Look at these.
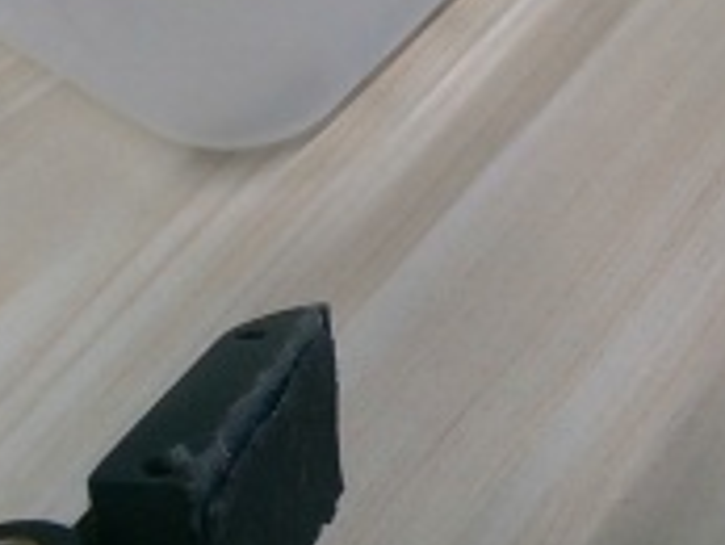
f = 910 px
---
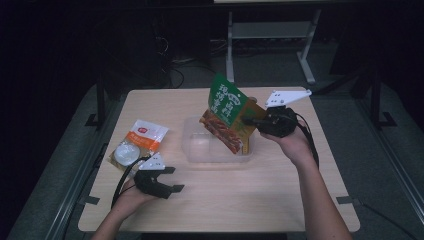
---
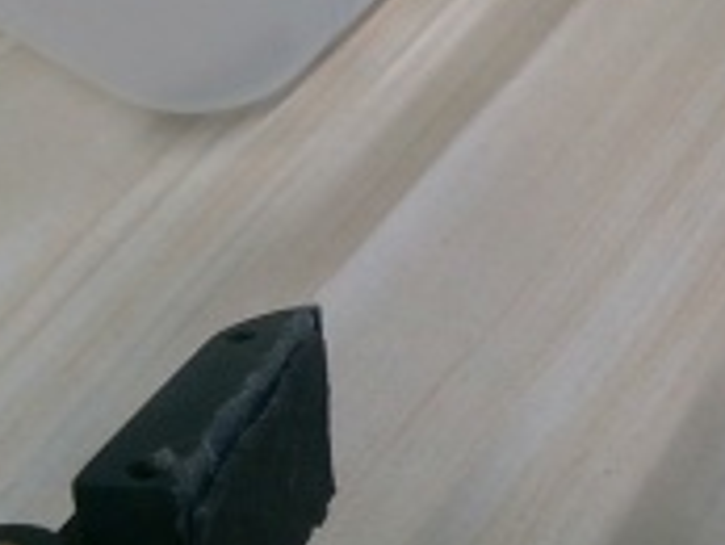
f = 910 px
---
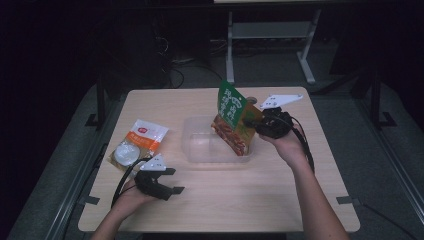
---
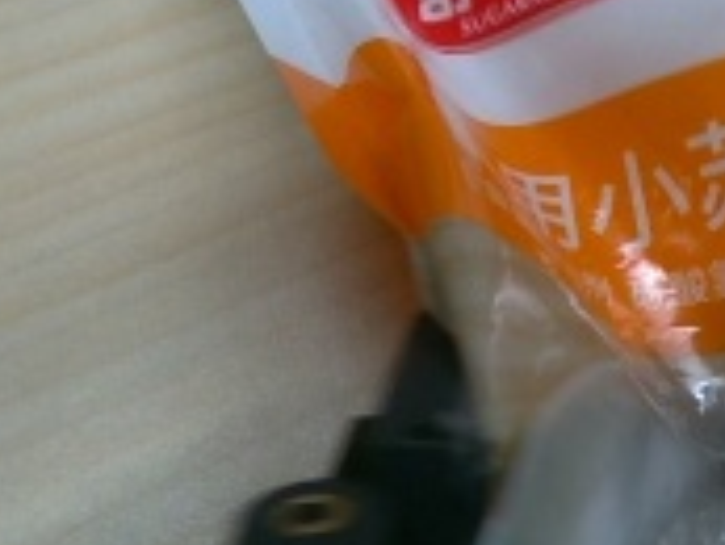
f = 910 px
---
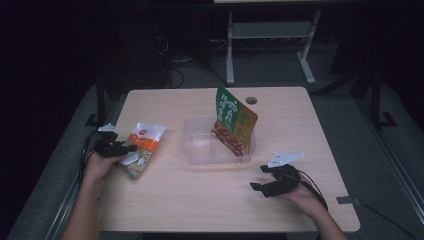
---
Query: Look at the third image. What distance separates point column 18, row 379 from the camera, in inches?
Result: 5.9 inches
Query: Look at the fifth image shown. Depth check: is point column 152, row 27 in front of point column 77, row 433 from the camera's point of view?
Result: no
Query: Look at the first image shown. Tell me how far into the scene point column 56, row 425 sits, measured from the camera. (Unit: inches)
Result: 6.0 inches
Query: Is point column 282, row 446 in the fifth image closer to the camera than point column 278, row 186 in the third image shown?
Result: yes
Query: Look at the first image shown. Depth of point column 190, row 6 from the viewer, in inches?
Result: 5.3 inches
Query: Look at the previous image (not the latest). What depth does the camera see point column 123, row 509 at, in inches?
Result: 4.7 inches
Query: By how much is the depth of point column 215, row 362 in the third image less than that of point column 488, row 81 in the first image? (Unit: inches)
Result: 4.1 inches
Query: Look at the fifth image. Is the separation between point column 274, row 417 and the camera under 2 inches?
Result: no
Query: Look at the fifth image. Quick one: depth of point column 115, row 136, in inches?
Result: 5.7 inches
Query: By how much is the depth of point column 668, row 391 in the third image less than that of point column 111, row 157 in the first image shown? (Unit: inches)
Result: 1.6 inches
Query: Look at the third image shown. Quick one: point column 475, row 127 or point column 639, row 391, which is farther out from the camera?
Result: point column 475, row 127
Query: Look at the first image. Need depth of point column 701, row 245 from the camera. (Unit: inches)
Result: 6.3 inches
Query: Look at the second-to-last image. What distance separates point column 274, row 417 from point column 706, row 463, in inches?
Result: 2.2 inches
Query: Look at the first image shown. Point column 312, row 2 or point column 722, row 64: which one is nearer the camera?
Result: point column 312, row 2
